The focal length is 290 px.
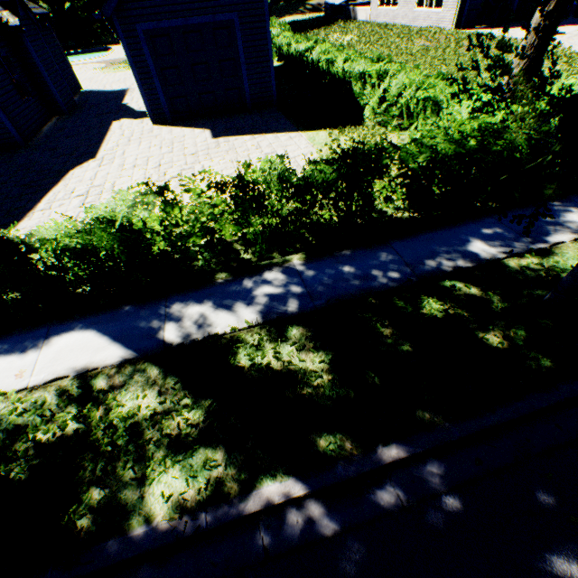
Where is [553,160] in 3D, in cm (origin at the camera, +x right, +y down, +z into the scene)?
(272, -133, 298)

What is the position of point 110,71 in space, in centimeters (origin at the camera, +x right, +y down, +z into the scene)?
(-1375, -1675, 2228)

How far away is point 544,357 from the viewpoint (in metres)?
3.55

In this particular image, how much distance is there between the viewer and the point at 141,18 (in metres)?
9.64

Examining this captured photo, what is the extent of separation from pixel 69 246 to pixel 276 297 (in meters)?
3.06

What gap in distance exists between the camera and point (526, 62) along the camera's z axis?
8469 millimetres

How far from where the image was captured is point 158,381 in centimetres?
371

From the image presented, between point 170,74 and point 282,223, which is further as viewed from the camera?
point 170,74

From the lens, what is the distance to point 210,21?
1014 cm

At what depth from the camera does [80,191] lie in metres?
7.97

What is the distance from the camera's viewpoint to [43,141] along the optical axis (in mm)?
11375

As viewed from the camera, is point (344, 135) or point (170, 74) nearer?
point (344, 135)

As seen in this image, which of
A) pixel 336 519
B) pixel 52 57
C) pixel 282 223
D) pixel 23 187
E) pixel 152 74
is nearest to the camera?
pixel 336 519

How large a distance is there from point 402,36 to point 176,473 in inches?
930

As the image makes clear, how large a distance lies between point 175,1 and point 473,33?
585 inches

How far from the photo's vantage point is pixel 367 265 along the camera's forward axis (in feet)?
16.2

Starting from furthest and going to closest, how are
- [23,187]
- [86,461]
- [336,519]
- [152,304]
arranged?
[23,187]
[152,304]
[86,461]
[336,519]

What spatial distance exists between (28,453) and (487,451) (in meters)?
4.93

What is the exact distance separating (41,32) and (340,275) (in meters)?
21.2

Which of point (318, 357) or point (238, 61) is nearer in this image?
point (318, 357)

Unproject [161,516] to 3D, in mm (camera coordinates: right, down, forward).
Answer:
(-1211, 2152, 2738)

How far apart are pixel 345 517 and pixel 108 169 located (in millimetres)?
10474

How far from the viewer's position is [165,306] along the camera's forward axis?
15.1ft
